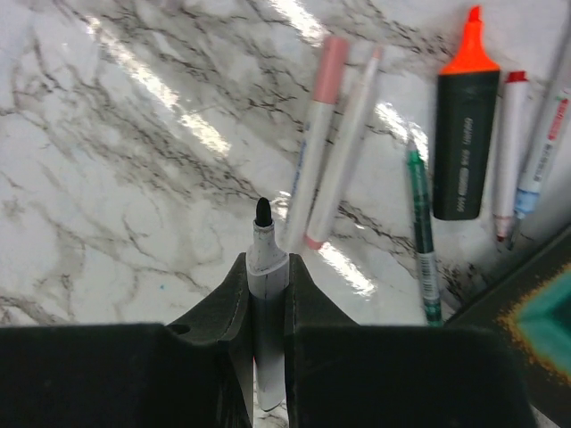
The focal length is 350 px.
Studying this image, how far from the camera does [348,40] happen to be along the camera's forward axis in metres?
0.174

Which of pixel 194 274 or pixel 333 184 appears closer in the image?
pixel 333 184

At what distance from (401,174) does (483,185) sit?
0.132ft

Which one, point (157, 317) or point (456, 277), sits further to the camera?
point (157, 317)

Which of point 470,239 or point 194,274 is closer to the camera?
point 470,239

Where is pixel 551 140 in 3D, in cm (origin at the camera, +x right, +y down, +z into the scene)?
(12.6, -3.6, 16.5)

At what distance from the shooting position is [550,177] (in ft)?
0.585

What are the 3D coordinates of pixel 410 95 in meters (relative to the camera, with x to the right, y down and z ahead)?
(0.063, -0.061, 0.177)

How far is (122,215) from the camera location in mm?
225

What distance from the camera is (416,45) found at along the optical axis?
0.170 m

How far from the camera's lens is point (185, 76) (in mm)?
191

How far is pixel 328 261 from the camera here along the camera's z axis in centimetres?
21.4

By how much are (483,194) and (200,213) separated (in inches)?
6.29

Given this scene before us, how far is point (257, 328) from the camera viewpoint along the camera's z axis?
99 mm

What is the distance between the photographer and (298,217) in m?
0.199

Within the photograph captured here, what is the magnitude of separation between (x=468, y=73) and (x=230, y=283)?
139 mm

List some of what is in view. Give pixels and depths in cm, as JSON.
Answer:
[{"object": "orange highlighter", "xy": [464, 143], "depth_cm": 16.8}, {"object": "uncapped white pen", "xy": [265, 254], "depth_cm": 10.5}]

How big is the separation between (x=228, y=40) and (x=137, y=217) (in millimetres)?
121
